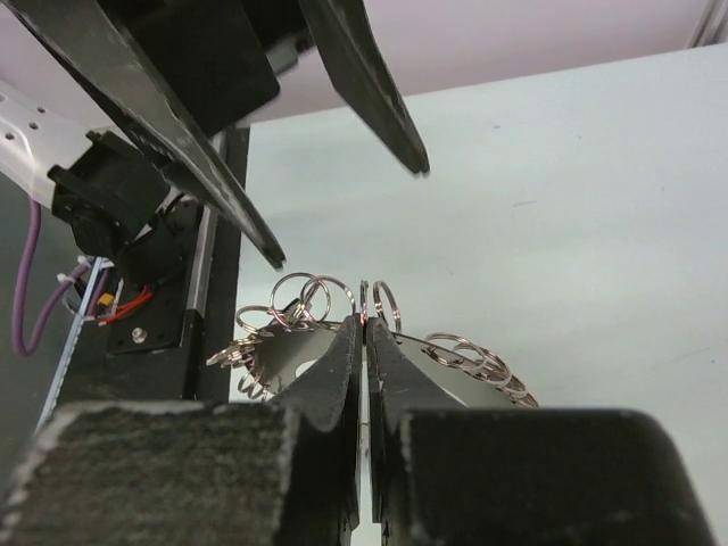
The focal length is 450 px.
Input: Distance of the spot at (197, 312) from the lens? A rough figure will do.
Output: 44 cm
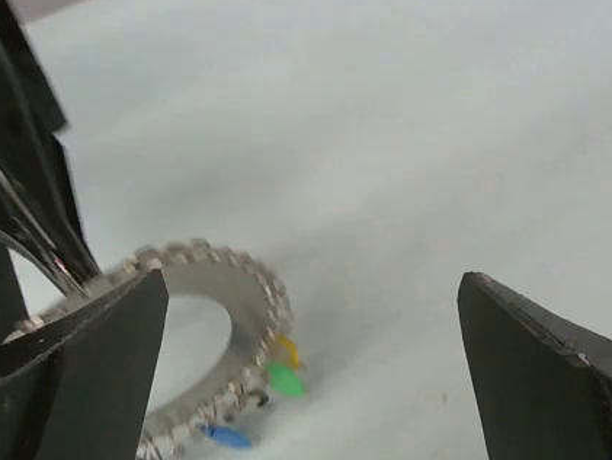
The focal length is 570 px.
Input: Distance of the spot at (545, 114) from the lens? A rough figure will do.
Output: 52 cm
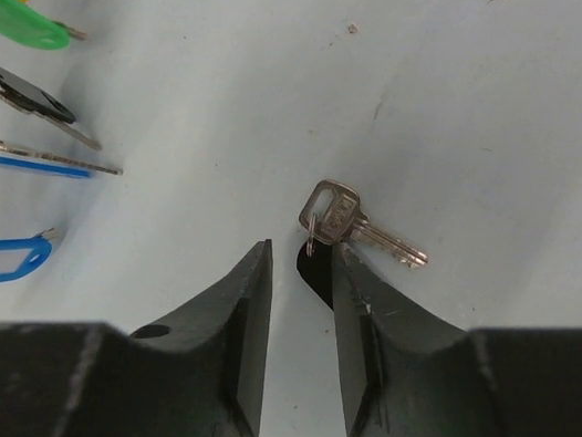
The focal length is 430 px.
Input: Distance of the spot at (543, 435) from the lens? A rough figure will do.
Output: 3 cm
